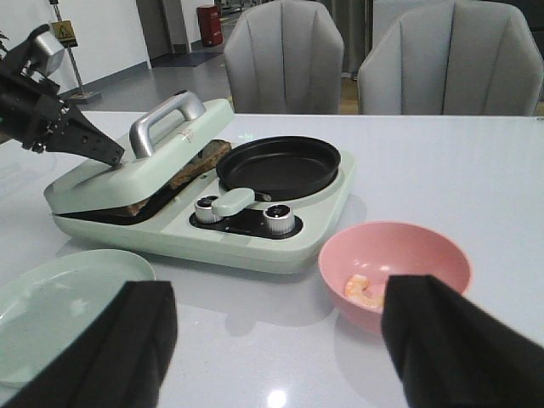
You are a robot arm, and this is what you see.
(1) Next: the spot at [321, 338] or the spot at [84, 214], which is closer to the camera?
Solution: The spot at [321, 338].
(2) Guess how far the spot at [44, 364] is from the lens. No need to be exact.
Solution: ~39 cm.
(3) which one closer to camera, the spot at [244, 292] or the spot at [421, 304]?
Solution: The spot at [421, 304].
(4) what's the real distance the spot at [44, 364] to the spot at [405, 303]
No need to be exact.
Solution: ~40 cm.
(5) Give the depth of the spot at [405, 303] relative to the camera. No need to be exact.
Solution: ~9 cm.
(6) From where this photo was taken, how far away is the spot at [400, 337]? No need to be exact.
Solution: ~9 cm.
